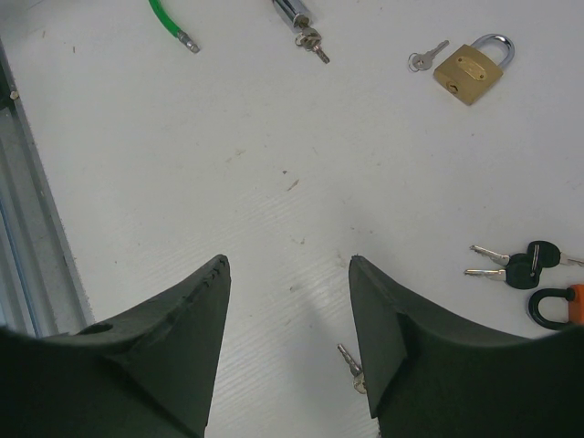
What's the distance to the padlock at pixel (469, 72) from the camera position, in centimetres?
approximately 32.6 cm

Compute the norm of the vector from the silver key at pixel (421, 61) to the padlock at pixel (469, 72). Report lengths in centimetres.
approximately 5.0 cm

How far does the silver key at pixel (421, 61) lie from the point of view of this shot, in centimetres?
approximately 35.4 cm

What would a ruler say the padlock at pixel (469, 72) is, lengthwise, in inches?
approximately 3.1 in

